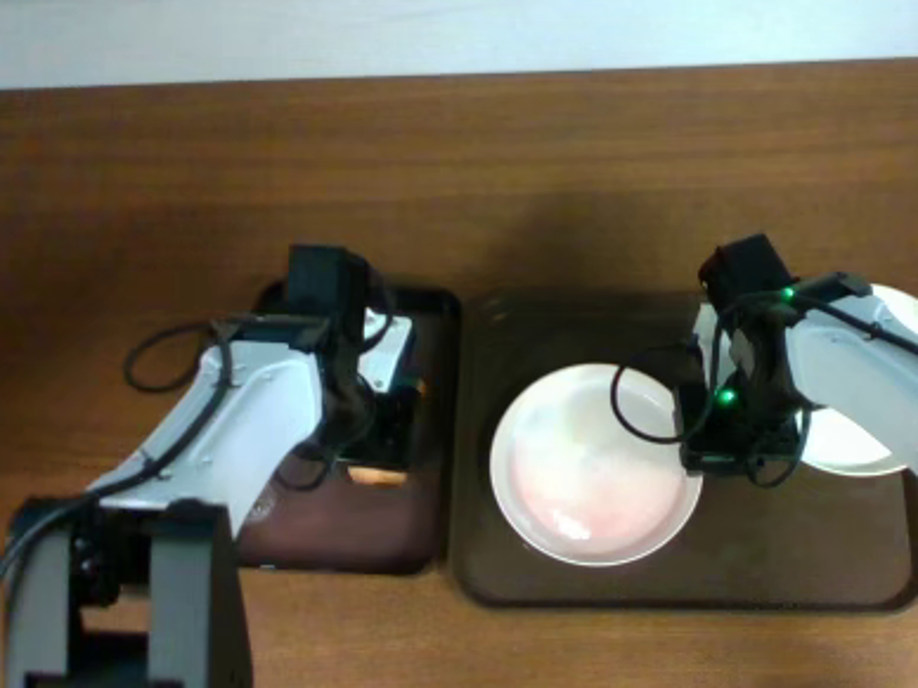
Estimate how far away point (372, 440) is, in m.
0.832
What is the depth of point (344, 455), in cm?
83.4
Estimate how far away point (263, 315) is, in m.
0.681
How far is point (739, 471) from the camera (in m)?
0.868
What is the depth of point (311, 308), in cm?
73.5
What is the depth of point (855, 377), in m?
0.622
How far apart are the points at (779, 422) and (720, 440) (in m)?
0.053
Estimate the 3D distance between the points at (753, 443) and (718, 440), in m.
0.028
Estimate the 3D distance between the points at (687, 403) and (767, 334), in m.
0.154
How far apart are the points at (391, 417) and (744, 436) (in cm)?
27.3
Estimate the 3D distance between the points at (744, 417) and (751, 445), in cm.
3.5
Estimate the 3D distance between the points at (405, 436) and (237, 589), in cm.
33.8
